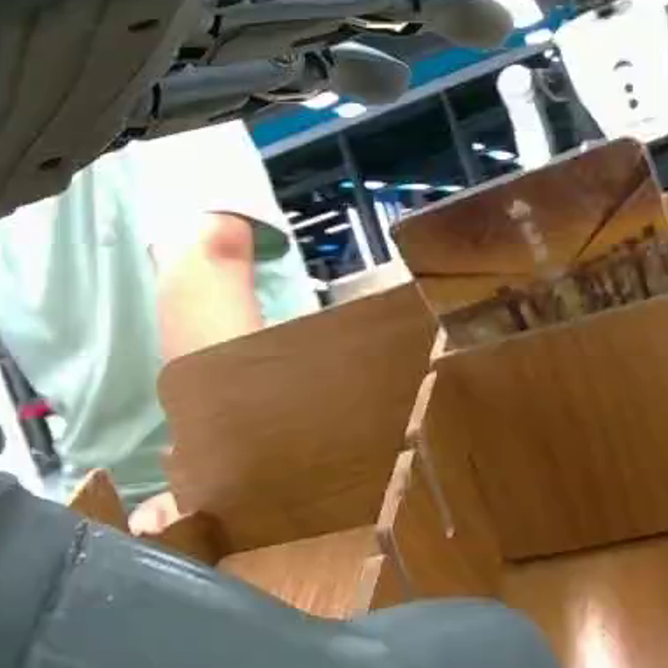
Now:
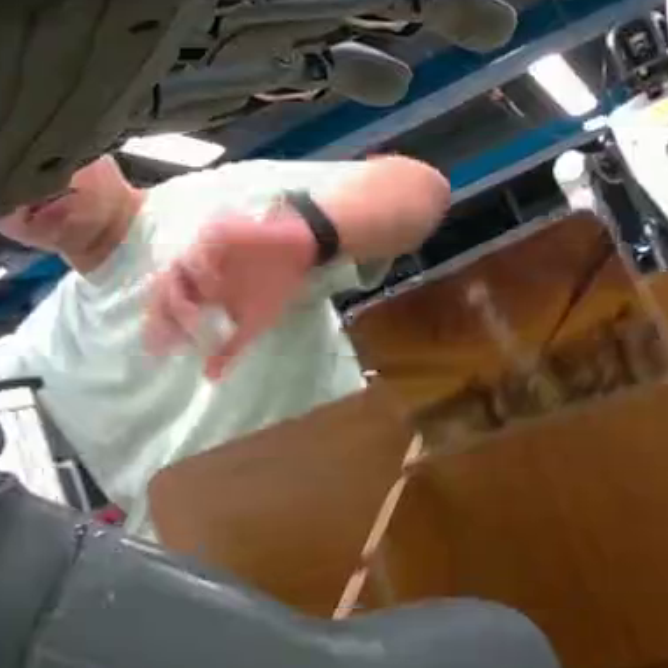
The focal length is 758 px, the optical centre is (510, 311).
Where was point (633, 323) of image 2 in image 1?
[655, 242]
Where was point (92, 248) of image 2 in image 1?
hidden
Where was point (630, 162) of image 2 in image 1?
[574, 80]
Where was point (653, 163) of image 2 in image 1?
[598, 84]
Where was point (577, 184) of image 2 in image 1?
[522, 100]
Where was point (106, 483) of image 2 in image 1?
[37, 381]
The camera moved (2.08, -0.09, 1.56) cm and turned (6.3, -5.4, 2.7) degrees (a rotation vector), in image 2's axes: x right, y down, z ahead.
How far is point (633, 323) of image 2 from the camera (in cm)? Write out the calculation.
In image 1: (655, 242)
Lens distortion: small
With the camera's turn undone = (655, 242) rotated by (-6.3, 5.4, -2.7) degrees = (728, 316)
Disparity in x = 728 - 633 = 95 px
Pixels from centre = 728 - 510 = 218 px
Depth = (focal length * move right - pixels from centre * move ahead) / disparity = (758 * 2.08 - 218 * 1.56) / 95 = (1576.64 - 340.08) / 95 = 1236.56 / 95 = 13.0 cm
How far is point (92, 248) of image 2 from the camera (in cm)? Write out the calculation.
In image 1: hidden, so can't triangulate
Estimated depth: about 90.0 cm
